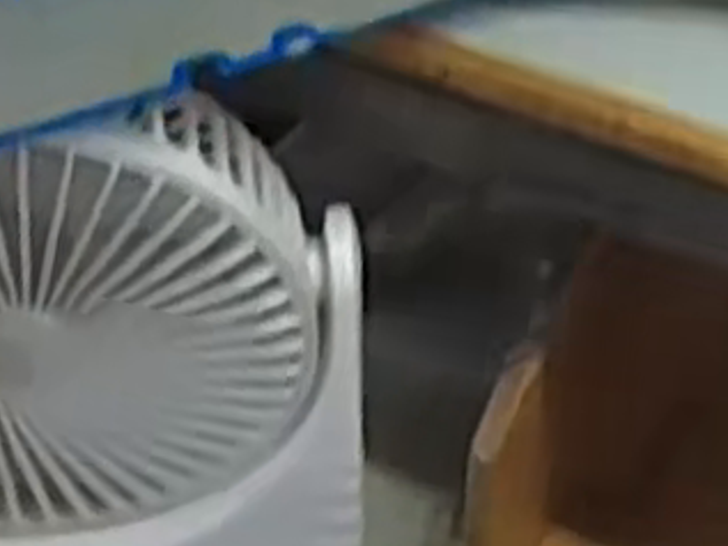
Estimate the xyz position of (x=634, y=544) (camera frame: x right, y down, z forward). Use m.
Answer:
(0.089, 0.089, 0.500)

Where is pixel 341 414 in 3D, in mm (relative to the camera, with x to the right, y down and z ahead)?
(-6, 41, 448)

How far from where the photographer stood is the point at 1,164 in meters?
0.367

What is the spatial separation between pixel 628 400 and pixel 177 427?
0.151 metres

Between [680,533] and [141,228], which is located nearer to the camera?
[141,228]

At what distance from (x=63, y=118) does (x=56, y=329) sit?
76mm

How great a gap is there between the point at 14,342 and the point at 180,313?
1.75 inches

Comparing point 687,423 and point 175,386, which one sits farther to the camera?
point 687,423

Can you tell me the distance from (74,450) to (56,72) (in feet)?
0.435

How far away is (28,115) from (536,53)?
0.120 meters

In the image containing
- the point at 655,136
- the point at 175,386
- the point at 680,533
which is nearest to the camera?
the point at 655,136

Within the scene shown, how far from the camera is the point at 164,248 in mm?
394

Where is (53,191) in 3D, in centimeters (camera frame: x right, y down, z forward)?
(-7.3, -1.9, 37.5)

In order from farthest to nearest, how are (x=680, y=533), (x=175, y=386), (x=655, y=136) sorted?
(x=680, y=533), (x=175, y=386), (x=655, y=136)

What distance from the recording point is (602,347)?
50.5 centimetres

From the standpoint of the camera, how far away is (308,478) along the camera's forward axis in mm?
471

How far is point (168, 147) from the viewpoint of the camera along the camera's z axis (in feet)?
1.252

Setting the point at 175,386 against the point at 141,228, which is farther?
the point at 175,386

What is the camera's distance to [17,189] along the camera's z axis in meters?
0.373

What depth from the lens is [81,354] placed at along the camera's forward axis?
0.425 m

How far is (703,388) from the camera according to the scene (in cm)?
50.7

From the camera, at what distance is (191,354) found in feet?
1.408

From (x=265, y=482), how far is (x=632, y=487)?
0.402 ft
